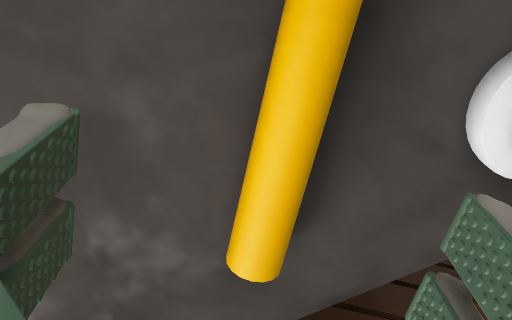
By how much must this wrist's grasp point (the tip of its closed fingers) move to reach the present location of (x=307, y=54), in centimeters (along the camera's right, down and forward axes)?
(1.7, -5.8, 2.5)

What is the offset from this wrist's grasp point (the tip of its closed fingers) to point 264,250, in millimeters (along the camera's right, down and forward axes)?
(2, 21, 63)

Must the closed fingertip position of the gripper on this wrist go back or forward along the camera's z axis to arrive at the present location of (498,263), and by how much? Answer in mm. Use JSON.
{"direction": "back", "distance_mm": 24}

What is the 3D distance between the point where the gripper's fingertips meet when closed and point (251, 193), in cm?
5.5

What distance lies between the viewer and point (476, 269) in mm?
118

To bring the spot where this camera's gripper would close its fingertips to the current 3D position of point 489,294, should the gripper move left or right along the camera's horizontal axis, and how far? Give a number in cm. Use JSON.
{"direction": "right", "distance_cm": 5.8}

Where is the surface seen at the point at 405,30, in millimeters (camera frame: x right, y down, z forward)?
(63, -54, 182)

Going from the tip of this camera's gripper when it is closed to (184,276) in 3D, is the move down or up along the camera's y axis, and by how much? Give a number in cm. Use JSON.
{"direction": "down", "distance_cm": 4.4}

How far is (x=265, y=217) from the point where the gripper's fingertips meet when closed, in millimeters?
56

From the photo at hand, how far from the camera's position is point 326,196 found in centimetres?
21.7

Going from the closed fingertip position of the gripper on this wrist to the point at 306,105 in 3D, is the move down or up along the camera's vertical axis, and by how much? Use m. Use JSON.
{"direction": "up", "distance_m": 0.041}

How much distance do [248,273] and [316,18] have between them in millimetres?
117

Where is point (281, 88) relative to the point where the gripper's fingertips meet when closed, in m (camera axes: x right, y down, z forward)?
(0.008, -0.047, 0.034)

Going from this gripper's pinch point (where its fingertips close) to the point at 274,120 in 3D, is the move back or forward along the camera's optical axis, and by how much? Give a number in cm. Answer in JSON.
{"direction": "forward", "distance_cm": 3.9}

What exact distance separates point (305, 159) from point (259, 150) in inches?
0.77

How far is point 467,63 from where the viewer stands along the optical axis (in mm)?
188

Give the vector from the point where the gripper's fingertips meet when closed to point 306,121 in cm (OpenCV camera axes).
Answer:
(1.8, -3.5, 3.6)

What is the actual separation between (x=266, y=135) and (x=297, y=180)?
0.024 meters

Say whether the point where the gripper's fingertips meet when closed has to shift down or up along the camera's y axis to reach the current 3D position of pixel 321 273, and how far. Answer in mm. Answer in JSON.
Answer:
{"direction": "down", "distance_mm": 42}

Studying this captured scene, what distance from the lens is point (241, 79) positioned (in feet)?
0.629
